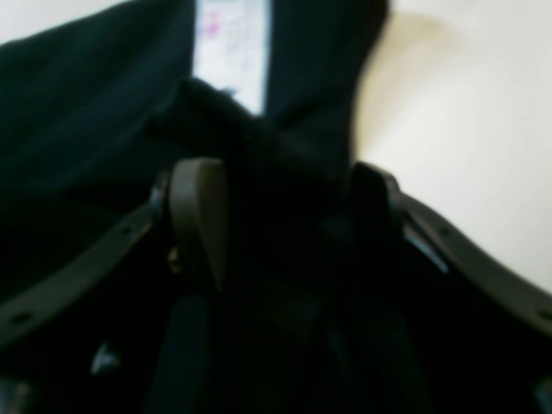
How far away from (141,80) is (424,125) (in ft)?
0.417

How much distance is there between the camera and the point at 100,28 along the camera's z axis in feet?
0.513

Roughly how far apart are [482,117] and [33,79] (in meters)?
0.206

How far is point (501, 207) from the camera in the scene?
4.61 inches

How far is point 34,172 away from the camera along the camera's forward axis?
14.1 cm

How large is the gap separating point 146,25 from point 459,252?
0.548 ft

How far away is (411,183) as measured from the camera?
12.5cm

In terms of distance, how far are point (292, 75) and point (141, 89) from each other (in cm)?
7.0

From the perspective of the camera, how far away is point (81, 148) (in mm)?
142

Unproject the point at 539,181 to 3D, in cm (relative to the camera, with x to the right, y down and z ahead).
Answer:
(10.2, -1.0, 11.7)

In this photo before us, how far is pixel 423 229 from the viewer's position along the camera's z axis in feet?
0.248

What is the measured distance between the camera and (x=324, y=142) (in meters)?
0.121

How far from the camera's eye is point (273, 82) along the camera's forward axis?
13.3 cm

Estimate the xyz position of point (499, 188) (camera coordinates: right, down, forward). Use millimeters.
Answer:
(87, -7, 119)

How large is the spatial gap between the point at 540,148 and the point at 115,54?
19.0 cm

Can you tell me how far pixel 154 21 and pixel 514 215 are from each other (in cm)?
18.2

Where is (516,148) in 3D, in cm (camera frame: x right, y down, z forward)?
(9.6, -2.3, 12.1)

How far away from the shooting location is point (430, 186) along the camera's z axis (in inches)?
4.85
